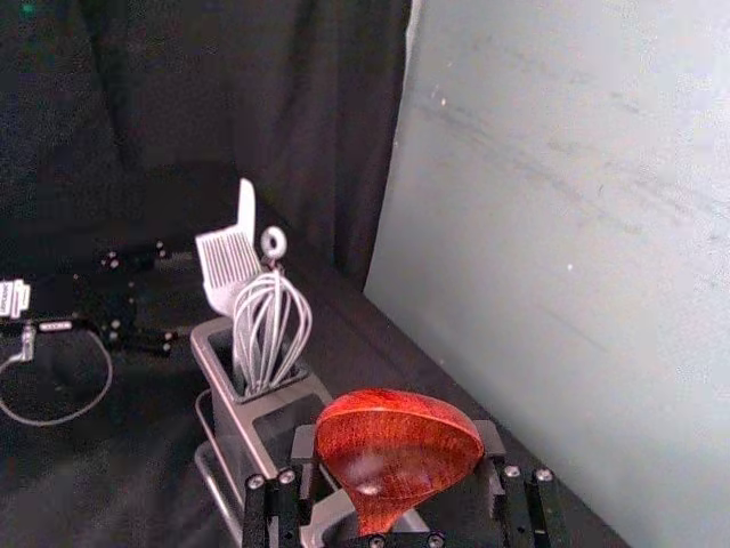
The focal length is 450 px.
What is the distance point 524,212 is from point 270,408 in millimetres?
582

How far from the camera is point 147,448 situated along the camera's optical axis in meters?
0.403

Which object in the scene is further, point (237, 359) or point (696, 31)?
point (696, 31)

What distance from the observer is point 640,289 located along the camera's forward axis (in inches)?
24.58

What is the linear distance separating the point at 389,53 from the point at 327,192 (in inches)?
11.85

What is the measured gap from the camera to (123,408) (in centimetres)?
42.8

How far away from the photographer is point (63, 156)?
690 mm

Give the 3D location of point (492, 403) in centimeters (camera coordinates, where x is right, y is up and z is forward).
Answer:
(26.3, -26.4, 92.1)

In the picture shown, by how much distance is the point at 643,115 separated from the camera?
0.558m

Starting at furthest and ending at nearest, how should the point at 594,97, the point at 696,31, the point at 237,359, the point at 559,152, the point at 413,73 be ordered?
the point at 413,73 → the point at 559,152 → the point at 594,97 → the point at 696,31 → the point at 237,359

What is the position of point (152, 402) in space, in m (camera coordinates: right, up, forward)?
(-0.209, -0.125, 0.439)

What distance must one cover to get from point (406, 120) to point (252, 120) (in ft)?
0.948

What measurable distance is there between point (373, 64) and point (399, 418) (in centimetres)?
76.6

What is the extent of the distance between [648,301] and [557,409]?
0.898ft

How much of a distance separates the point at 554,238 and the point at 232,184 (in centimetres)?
54.9

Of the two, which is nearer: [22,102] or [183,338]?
[183,338]

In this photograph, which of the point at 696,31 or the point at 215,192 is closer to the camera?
the point at 696,31

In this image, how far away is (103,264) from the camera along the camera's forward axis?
400 mm

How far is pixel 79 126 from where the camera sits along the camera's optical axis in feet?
2.211

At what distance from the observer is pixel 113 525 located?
34.9 cm

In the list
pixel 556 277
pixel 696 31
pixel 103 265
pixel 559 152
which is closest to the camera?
pixel 103 265

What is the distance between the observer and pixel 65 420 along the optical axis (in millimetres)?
405

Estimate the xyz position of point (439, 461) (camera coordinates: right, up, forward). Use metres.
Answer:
(0.025, -0.062, 0.149)
